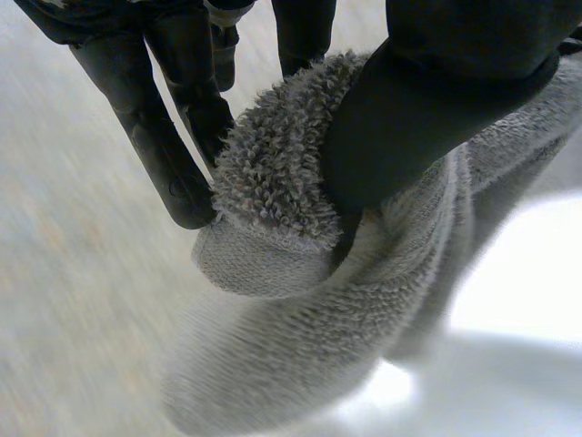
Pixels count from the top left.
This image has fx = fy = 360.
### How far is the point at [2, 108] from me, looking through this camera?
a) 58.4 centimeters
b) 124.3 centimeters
a)

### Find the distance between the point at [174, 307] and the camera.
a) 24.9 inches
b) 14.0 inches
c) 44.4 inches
a)

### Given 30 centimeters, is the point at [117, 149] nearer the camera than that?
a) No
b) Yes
a)

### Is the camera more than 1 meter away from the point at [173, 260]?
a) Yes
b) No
b)

